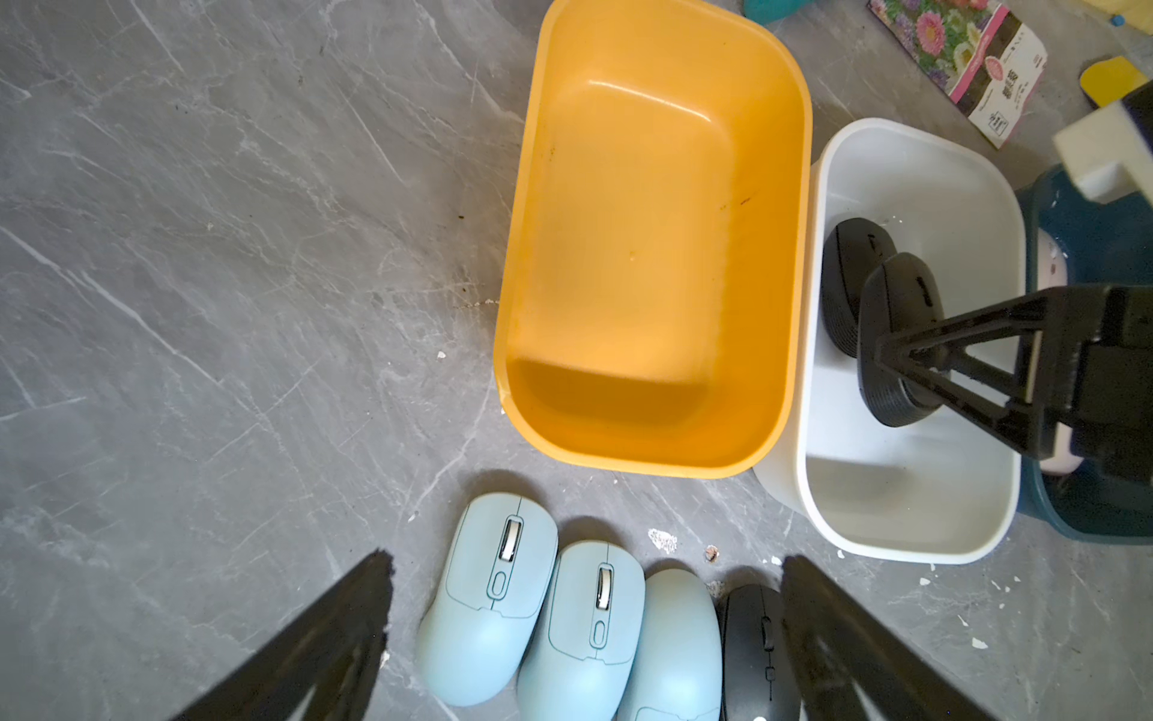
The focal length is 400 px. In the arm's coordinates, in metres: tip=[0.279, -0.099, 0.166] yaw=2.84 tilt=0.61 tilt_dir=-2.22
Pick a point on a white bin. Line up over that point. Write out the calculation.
White bin: pixel (907, 494)
Spot straight below the gripper: (520, 463)
Error right in the image: about 0.277 m
Error up in the image: about -0.028 m
Image right, in the arm's axes = (cos(yaw), sin(yaw)) = (cos(2.84), sin(2.84)) = (-0.955, 0.297)
Image up, in the arm's axes = (-sin(yaw), cos(yaw)) = (-0.297, -0.955)
Move = error right * image right + error up * image up = 0.277 * (-0.955, 0.297) + (-0.028) * (-0.297, -0.955) = (-0.256, 0.109) m
New position = tip + move = (0.279, -0.099) + (-0.256, 0.109) = (0.023, 0.010) m
Length of the move = sqrt((-0.256)^2 + 0.109^2) = 0.278 m
Lined up to begin with (within 0.02 m)? 0.278 >= 0.02, so no
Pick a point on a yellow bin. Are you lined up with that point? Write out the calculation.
Yellow bin: pixel (646, 349)
Spot straight below the gripper: (520, 463)
Error right in the image: about 0.082 m
Error up in the image: about 0.069 m
Image right, in the arm's axes = (cos(yaw), sin(yaw)) = (cos(2.84), sin(2.84)) = (-0.955, 0.297)
Image up, in the arm's axes = (-sin(yaw), cos(yaw)) = (-0.297, -0.955)
Move = error right * image right + error up * image up = 0.082 * (-0.955, 0.297) + 0.069 * (-0.297, -0.955) = (-0.099, -0.042) m
New position = tip + move = (0.279, -0.099) + (-0.099, -0.042) = (0.180, -0.141) m
Length of the move = sqrt((-0.099)^2 + (-0.042)^2) = 0.108 m
Lined up (within 0.02 m)? 0.108 >= 0.02, so no
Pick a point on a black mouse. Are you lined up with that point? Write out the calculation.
Black mouse: pixel (859, 246)
Spot straight below the gripper: (520, 463)
Error right in the image: about 0.230 m
Error up in the image: about 0.135 m
Image right, in the arm's axes = (cos(yaw), sin(yaw)) = (cos(2.84), sin(2.84)) = (-0.955, 0.297)
Image up, in the arm's axes = (-sin(yaw), cos(yaw)) = (-0.297, -0.955)
Move = error right * image right + error up * image up = 0.230 * (-0.955, 0.297) + 0.135 * (-0.297, -0.955) = (-0.260, -0.061) m
New position = tip + move = (0.279, -0.099) + (-0.260, -0.061) = (0.019, -0.160) m
Length of the move = sqrt((-0.260)^2 + (-0.061)^2) = 0.267 m
Lined up (within 0.02 m)? 0.267 >= 0.02, so no
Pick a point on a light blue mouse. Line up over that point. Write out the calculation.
Light blue mouse: pixel (478, 624)
Spot straight below the gripper: (520, 463)
Error right in the image: about -0.024 m
Error up in the image: about -0.068 m
Image right, in the arm's axes = (cos(yaw), sin(yaw)) = (cos(2.84), sin(2.84)) = (-0.955, 0.297)
Image up, in the arm's axes = (-sin(yaw), cos(yaw)) = (-0.297, -0.955)
Move = error right * image right + error up * image up = -0.024 * (-0.955, 0.297) + (-0.068) * (-0.297, -0.955) = (0.043, 0.058) m
New position = tip + move = (0.279, -0.099) + (0.043, 0.058) = (0.322, -0.041) m
Length of the move = sqrt(0.043^2 + 0.058^2) = 0.072 m
Lined up to begin with (within 0.02 m)? 0.072 >= 0.02, so no
